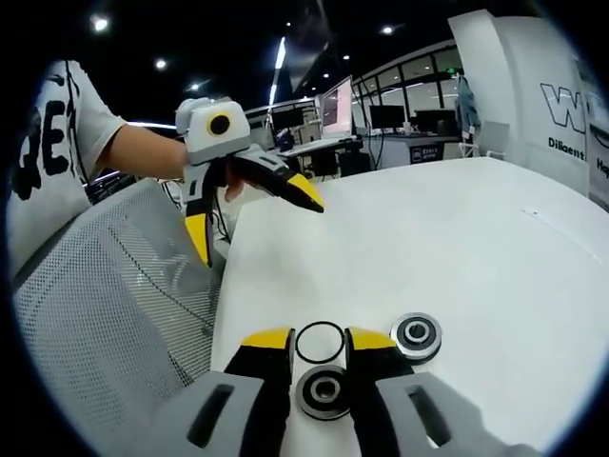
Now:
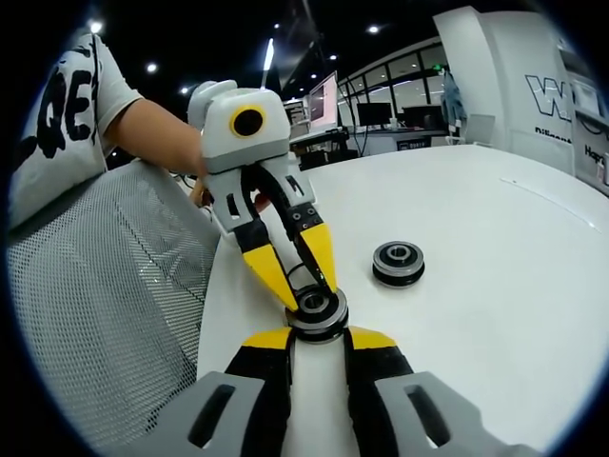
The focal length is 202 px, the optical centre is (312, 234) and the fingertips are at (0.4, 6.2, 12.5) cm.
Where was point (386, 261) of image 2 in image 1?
[405, 342]
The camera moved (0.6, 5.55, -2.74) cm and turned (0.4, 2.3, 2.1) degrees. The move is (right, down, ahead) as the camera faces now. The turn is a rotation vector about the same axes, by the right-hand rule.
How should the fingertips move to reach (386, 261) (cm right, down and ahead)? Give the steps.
Match in image 1: (405, 342)
Lens distortion: too large to triangulate
Depth by eye ≈ 14.9 cm
Right of the camera ≈ 5.8 cm
Down from the camera ≈ 2.1 cm
Offset = (right, down, depth) − fingertips = (5.8, 2.1, 14.9) − (0.4, 6.2, 12.5) = (5.4, -4.1, 2.4) cm
Between the fingers? no
